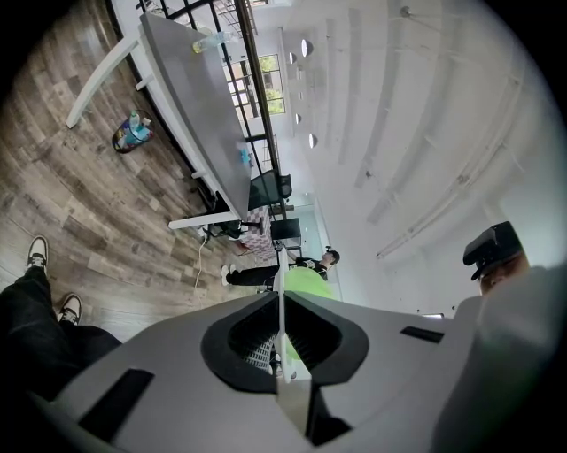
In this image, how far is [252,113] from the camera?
5.109 m

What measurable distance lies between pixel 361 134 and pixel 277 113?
4581 millimetres

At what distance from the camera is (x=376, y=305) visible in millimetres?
2784

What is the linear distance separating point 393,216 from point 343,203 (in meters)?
1.851

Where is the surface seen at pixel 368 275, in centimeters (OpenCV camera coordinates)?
(238.7, 137.5, 322.4)

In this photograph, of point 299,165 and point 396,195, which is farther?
point 299,165

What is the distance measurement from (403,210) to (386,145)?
1607mm

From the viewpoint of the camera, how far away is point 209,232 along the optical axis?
136.9 cm

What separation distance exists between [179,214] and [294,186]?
479.1 cm

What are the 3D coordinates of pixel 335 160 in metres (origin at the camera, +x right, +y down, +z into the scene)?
(2.153, -2.666, 4.893)

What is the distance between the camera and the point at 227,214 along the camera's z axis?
0.945m

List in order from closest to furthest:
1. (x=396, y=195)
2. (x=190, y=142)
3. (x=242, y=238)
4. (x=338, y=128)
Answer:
1. (x=190, y=142)
2. (x=242, y=238)
3. (x=396, y=195)
4. (x=338, y=128)

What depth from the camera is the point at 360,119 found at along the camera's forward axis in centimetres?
297.8

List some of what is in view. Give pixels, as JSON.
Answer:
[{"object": "bench", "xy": [191, 96]}]

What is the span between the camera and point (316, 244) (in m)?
4.955

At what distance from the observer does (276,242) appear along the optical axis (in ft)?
6.926

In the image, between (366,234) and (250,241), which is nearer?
(250,241)

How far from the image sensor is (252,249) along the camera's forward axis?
203.9 centimetres
